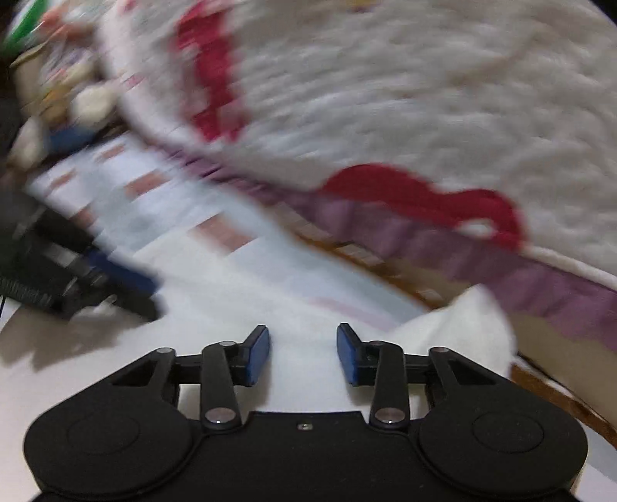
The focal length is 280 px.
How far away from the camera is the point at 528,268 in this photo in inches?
6.45

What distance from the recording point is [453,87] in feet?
0.47

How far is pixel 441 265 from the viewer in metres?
0.23

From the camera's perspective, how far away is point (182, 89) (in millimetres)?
379

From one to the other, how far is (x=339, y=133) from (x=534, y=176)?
16.3 centimetres

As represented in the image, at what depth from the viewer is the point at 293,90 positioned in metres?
0.24

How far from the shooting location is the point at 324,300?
0.820 ft

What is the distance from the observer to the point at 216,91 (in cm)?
31.6

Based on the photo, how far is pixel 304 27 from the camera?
0.19 metres

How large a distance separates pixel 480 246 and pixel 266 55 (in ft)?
0.88

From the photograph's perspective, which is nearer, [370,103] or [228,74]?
[370,103]

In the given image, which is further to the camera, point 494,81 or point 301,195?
point 301,195

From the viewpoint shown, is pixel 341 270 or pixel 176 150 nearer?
pixel 341 270

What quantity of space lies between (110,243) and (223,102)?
0.23m

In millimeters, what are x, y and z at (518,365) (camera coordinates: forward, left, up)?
(196, -197, -94)

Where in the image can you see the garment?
[301, 309]

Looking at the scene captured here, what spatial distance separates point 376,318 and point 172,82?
500 mm

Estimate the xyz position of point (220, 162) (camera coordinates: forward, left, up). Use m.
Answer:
(0.395, 0.125, 0.150)
